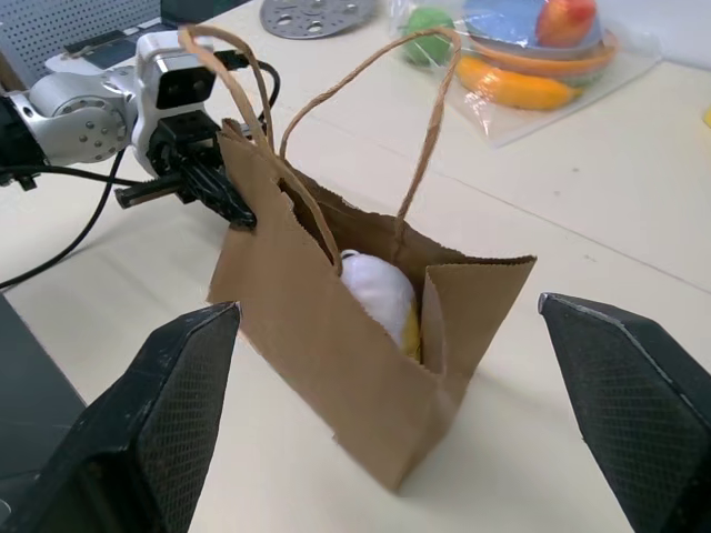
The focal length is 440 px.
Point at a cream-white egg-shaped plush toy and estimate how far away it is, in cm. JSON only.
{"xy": [380, 298], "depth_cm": 20.3}
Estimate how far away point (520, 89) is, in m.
0.50
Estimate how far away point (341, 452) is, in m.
0.27
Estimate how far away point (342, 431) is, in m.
0.26
